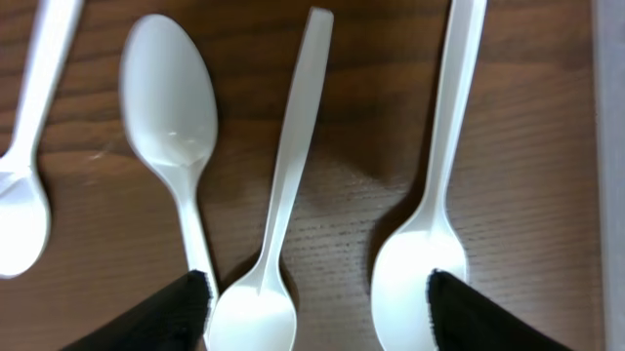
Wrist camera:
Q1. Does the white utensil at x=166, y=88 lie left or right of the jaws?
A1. left

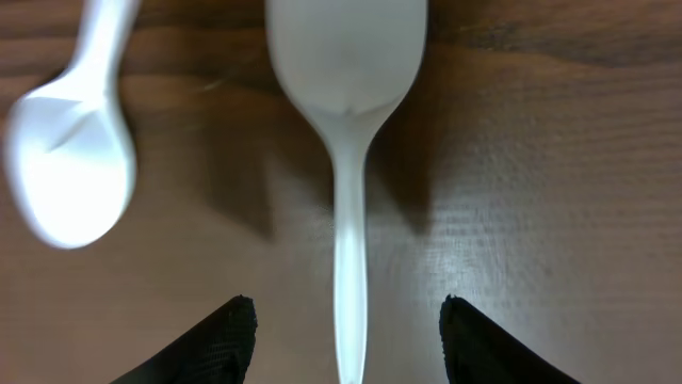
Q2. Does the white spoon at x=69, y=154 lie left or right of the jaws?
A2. left

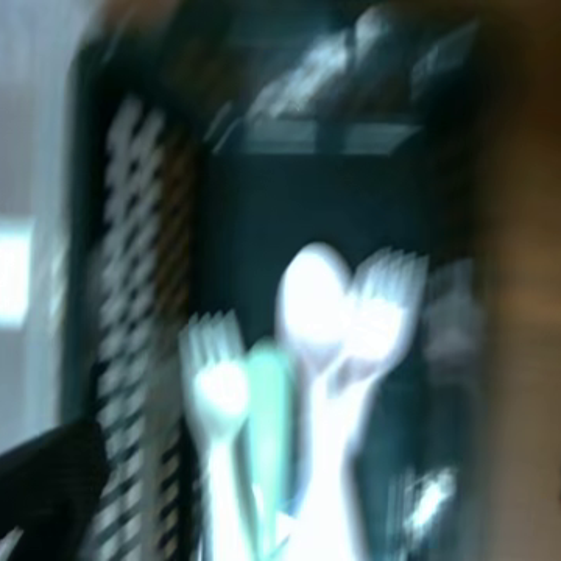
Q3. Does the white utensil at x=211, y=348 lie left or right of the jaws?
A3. left

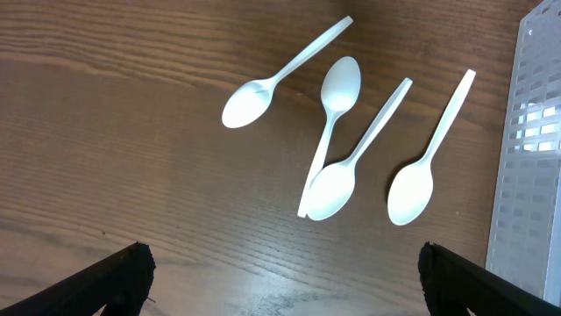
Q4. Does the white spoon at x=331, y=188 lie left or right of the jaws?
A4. right

